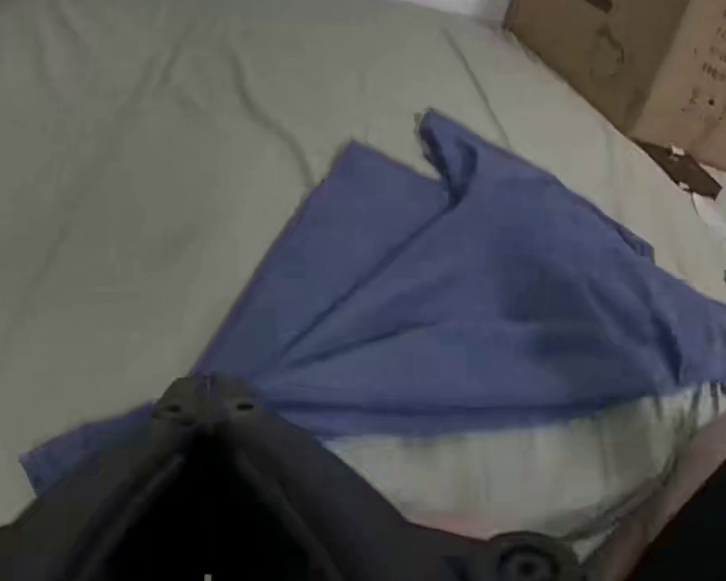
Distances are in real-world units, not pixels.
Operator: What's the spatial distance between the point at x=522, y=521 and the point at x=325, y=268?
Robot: 9.3 in
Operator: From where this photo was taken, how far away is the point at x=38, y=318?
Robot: 10.2 in
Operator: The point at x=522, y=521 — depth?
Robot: 11.3 in
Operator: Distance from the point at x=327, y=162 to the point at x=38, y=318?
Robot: 12.7 in
